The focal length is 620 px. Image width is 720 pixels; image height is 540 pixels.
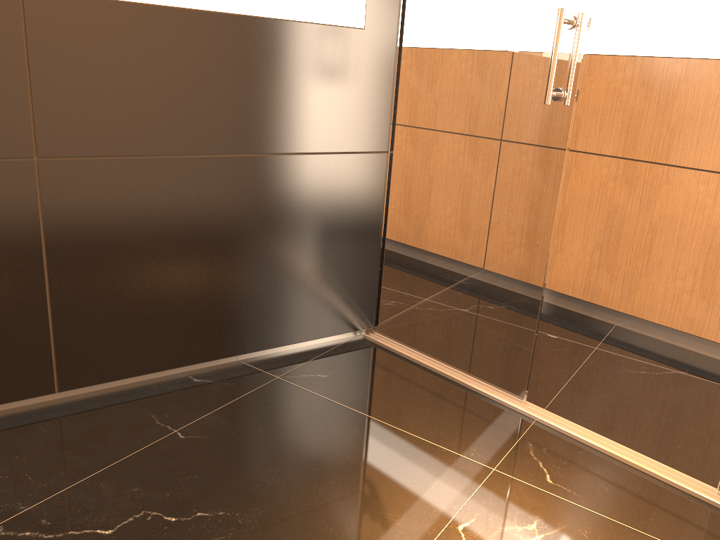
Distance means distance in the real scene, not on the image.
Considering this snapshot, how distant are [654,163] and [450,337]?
1.46 m

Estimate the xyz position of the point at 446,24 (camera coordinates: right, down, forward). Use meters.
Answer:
(0.35, -1.00, 2.53)

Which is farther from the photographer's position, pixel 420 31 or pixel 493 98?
pixel 420 31

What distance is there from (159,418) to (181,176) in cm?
91

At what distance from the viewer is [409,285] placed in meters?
2.92

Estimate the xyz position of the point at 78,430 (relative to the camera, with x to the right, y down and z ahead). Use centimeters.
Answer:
(-100, 57, 222)

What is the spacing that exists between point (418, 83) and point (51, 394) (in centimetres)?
193

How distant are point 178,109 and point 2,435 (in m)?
1.30

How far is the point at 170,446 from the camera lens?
7.11 feet

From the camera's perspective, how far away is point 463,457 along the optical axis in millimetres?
2224

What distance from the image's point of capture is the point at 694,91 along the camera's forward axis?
302cm

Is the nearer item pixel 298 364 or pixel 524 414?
pixel 524 414

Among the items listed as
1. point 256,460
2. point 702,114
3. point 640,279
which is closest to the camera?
point 256,460

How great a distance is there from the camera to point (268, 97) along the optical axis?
8.11 ft

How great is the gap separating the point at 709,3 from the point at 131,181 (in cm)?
271

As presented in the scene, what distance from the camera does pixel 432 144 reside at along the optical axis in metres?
2.68

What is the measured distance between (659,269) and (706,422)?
96cm

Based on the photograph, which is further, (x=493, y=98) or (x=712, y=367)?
(x=712, y=367)

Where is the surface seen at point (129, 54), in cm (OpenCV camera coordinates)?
(-79, -74, 214)

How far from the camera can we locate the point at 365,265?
300 cm

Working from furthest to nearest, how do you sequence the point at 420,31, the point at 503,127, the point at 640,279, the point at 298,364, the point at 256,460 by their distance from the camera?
1. the point at 640,279
2. the point at 298,364
3. the point at 420,31
4. the point at 503,127
5. the point at 256,460

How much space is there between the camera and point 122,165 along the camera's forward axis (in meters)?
2.24

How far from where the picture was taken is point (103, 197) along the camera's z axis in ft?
7.33
